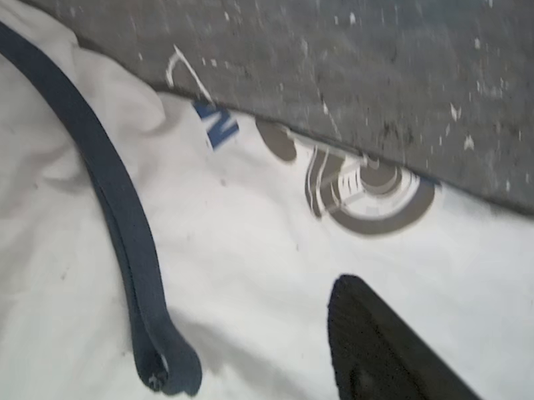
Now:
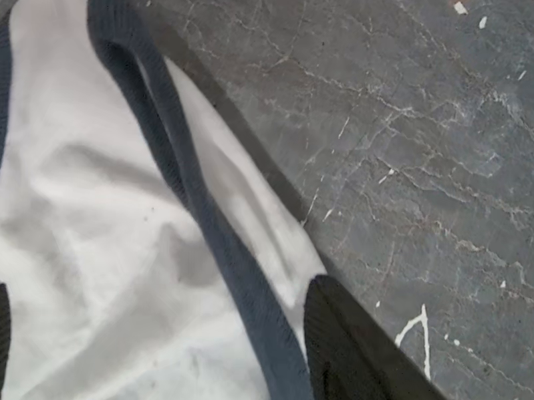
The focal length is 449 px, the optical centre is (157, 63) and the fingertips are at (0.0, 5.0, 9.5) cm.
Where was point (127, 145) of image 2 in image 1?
out of view
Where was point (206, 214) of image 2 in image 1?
out of view
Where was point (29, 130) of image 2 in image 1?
out of view
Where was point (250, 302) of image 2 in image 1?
[32, 69]
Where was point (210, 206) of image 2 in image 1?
out of view
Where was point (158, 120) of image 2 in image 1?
out of view
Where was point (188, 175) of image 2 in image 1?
out of view
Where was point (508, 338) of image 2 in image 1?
[251, 48]
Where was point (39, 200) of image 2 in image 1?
out of view
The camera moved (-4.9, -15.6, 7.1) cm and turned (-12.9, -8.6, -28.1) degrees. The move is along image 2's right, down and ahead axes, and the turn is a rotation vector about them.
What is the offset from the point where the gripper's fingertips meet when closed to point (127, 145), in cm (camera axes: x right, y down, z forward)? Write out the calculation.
Match in image 1: out of view, so can't triangulate
Depth by eye ≈ 16.1 cm
Right of the camera = (x - centre x) × depth / focal length = (127 - 157) × 16.1 / 449 = -1.1 cm
Down from the camera = (y - centre y) × depth / focal length = (145 - 63) × 16.1 / 449 = 2.9 cm
Offset = (right, down, depth) - fingertips = (-1.1, 2.9, 16.1) - (0.0, 5.0, 9.5) = (-1.1, -2.1, 6.6) cm
Would closing now pinch that exact spot? no
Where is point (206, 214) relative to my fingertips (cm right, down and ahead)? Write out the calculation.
Match in image 1: out of view, so can't triangulate
Depth by eye ≈ 16.3 cm
Right of the camera ≈ 1.8 cm
Down from the camera ≈ 5.1 cm
Offset = (right, down, depth) - fingertips = (1.8, 5.1, 16.3) - (0.0, 5.0, 9.5) = (1.8, 0.1, 6.8) cm
Would closing now pinch that exact spot? no
